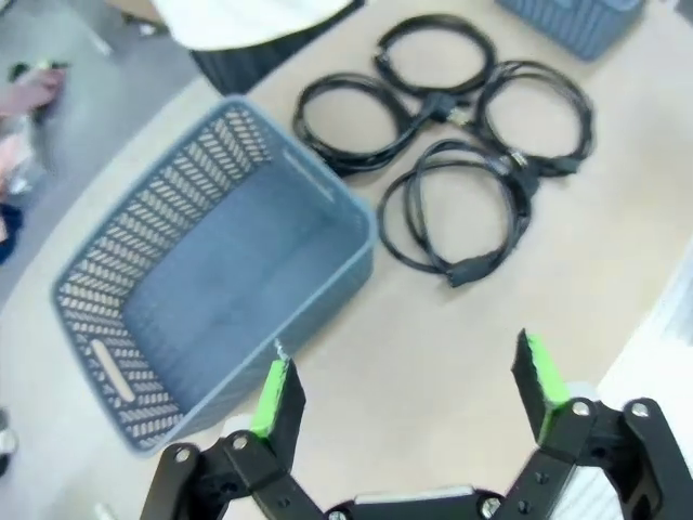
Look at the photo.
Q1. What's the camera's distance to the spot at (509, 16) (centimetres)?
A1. 49.6

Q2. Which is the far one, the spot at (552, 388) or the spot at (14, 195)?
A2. spot at (14, 195)

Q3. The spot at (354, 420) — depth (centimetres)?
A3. 39.7

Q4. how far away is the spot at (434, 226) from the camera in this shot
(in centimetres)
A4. 43.6

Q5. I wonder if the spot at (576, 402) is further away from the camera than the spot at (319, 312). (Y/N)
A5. N

